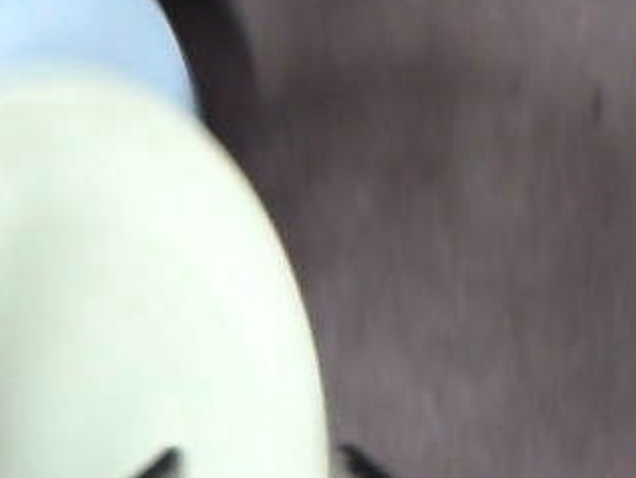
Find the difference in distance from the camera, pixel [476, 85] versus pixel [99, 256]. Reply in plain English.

0.054 meters, approximately.

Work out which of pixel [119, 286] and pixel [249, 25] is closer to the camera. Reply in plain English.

It's pixel [119, 286].

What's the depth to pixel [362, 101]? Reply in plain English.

Roughly 0.309 meters.

